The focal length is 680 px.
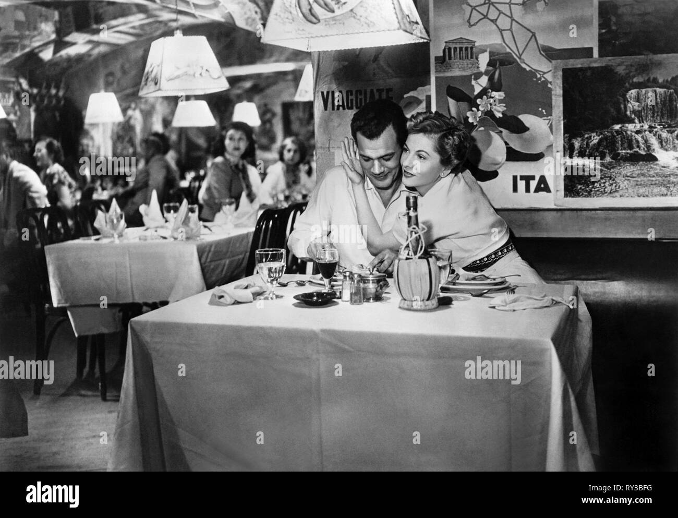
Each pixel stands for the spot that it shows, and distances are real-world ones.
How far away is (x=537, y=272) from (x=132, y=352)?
1670mm

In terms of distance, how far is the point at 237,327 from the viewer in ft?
4.97

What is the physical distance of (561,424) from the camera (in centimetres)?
135

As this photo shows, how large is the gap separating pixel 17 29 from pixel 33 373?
3.49 m

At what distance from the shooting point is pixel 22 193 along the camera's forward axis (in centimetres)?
406

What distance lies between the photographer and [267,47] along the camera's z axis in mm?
6035

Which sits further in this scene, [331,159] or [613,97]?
[331,159]

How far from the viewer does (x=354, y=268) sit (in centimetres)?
216

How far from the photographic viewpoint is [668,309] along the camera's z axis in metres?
2.51

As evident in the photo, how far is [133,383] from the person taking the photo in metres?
1.59

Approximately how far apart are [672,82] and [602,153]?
34cm

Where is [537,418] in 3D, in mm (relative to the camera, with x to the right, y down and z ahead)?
(413, 331, 1422)

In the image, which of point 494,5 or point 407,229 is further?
point 494,5

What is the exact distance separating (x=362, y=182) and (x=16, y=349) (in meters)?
2.03

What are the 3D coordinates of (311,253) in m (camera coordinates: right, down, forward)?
(-0.08, -0.02, 1.88)

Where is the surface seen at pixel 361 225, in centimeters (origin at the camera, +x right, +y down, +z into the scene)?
(8, -13, 256)

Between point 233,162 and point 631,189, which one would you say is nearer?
point 631,189

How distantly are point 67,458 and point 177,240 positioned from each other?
3.96 ft

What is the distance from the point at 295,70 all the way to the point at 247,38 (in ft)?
1.74

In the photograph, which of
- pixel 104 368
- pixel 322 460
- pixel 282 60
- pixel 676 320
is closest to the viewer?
pixel 322 460

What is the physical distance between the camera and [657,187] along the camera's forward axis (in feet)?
8.25

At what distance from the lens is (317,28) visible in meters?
1.75

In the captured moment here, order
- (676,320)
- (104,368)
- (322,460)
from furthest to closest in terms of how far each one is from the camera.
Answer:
(104,368) → (676,320) → (322,460)
